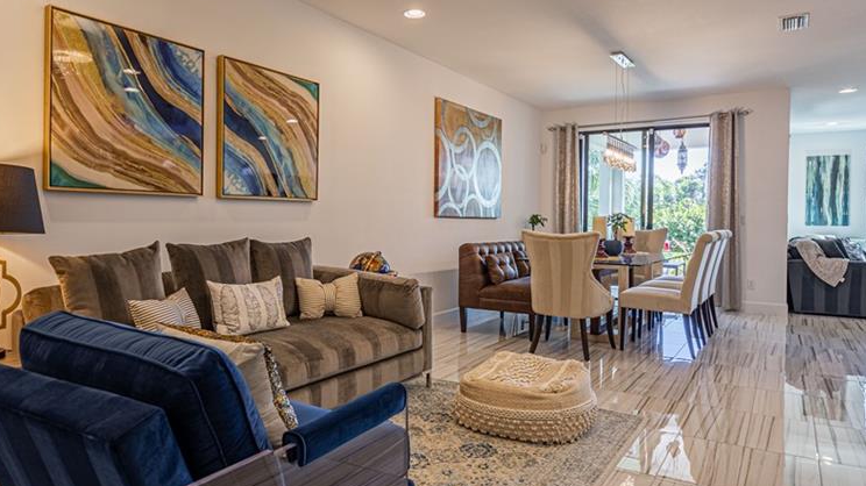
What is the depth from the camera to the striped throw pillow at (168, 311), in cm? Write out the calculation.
Edges: (132, 322), (196, 308)
True size across the view ≈ 29.8 cm
Apparent size = √((196 - 132)² + (322 - 308)²) = 66 px
Focal length ≈ 590 px
Depth = focal length × true size / apparent size = 590 × 29.8 / 66 = 266.4 cm
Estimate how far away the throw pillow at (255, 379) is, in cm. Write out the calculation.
Edges: (162, 324), (281, 445)
True size across the view ≈ 41.4 cm
Apparent size = √((281 - 162)² + (445 - 324)²) = 170 px
Depth = focal length × true size / apparent size = 590 × 41.4 / 170 = 143.7 cm
